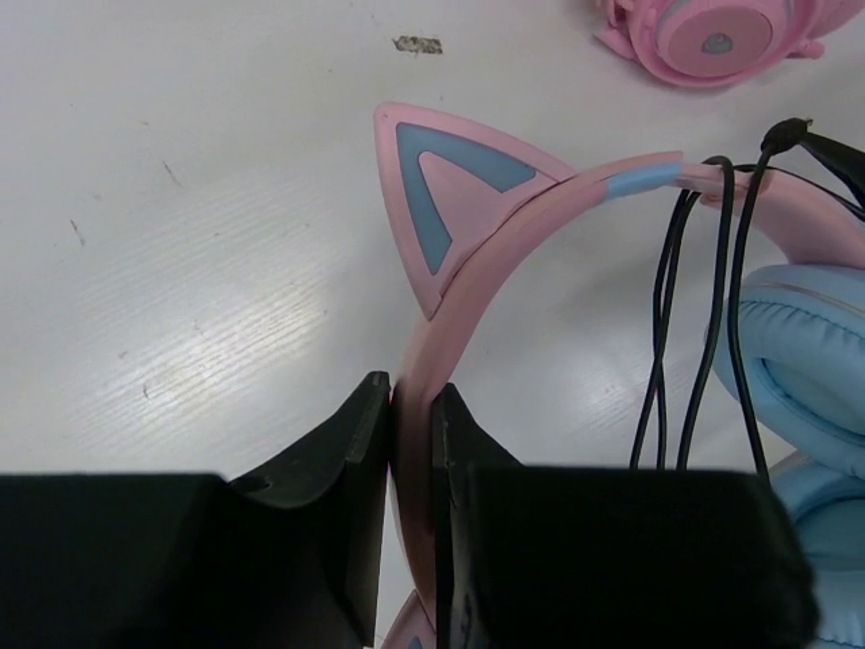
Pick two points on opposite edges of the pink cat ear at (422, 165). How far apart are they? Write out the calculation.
Physical span ≈ 4.1 cm
Edge pixels: (374, 117), (490, 234)
Span in pixels = sqrt((490 - 374)^2 + (234 - 117)^2) = 165 px
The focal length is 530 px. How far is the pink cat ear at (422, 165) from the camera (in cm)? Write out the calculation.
Distance from the camera = focal length * physical span / span in pixels = 530 * 4.1 / 165 = 13.2 cm
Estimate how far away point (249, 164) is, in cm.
32.5
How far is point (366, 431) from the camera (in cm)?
10.6
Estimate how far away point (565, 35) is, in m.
0.354
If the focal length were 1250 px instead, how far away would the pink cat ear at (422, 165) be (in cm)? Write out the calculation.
Distance from the camera = focal length * physical span / span in pixels = 1250 * 4.1 / 165 = 31.1 cm
